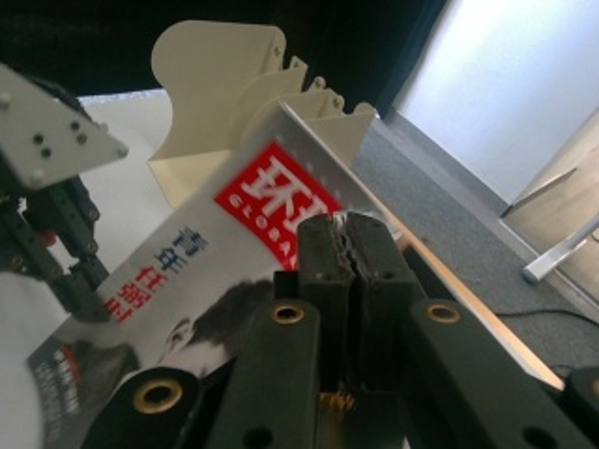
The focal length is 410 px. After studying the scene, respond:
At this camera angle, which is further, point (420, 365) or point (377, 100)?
point (377, 100)

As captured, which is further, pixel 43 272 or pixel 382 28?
pixel 382 28

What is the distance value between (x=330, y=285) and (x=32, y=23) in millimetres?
1078

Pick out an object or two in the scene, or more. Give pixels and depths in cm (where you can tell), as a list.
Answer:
- rack (225,85): 46.6 cm
- magazine (216,253)

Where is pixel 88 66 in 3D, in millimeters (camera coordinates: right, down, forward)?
(-525, -395, 1013)

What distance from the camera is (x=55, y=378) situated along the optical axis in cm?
28.3

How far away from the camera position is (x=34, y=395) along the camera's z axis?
29.9cm

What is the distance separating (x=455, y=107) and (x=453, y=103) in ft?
0.060

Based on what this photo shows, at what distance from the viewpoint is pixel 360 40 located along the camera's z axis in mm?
1539

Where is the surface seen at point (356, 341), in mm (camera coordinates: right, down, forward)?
(12, 24, 83)

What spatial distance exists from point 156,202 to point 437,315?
0.428 metres

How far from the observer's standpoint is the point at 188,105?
464 millimetres

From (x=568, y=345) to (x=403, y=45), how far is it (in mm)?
1298

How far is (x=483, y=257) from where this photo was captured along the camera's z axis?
1583mm

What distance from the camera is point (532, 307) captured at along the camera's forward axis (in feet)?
4.811

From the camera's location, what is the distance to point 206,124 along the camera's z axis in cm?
49.6

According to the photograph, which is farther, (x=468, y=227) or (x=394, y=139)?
(x=394, y=139)

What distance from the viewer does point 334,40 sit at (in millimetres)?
1478
